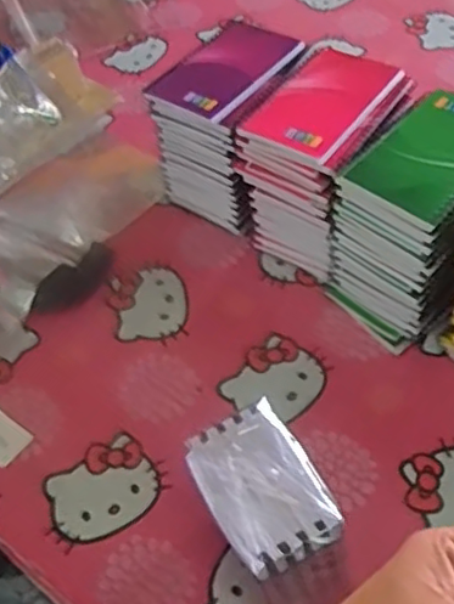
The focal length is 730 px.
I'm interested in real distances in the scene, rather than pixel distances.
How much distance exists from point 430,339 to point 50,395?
321 mm

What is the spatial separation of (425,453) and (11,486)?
0.317 m

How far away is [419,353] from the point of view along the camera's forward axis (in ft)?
1.978

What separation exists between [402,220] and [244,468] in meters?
0.203

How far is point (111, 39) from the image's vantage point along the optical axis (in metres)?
0.989

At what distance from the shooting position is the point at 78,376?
64.8 cm

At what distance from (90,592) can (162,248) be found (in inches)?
12.21

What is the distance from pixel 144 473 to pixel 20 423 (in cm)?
12.1

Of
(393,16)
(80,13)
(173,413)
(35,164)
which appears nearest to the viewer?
(173,413)

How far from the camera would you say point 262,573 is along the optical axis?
39.8cm

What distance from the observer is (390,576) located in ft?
0.984

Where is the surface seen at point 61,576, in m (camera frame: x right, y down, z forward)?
(-0.113, 0.191, 0.551)

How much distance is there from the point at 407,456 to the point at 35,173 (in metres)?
0.501

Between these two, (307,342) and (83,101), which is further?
(83,101)

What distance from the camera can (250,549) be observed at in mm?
404

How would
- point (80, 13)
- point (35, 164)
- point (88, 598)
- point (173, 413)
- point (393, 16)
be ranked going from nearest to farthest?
point (88, 598) < point (173, 413) < point (35, 164) < point (393, 16) < point (80, 13)

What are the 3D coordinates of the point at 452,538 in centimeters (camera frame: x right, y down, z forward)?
(9.3, 9.7, 30.4)

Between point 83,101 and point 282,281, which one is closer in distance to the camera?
point 282,281

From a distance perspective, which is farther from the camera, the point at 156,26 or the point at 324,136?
the point at 156,26

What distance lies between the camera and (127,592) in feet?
1.749

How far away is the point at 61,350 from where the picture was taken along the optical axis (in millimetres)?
669

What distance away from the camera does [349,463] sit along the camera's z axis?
1.826 ft

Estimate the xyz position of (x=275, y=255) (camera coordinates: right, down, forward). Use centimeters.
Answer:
(4.7, -4.4, 69.1)
